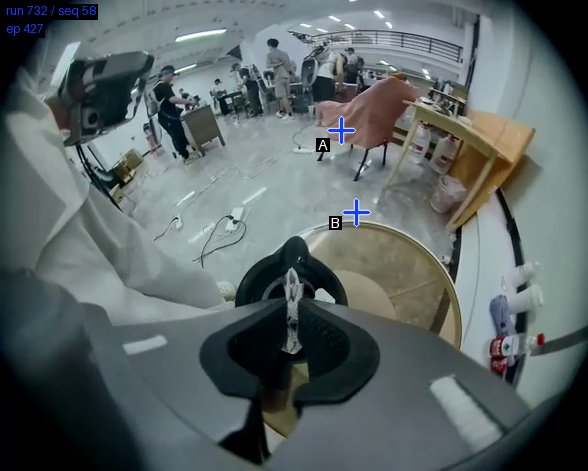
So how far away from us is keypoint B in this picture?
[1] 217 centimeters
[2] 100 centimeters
2

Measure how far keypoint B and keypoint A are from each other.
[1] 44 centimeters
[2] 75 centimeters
2

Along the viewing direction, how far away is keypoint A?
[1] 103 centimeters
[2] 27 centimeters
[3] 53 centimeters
1

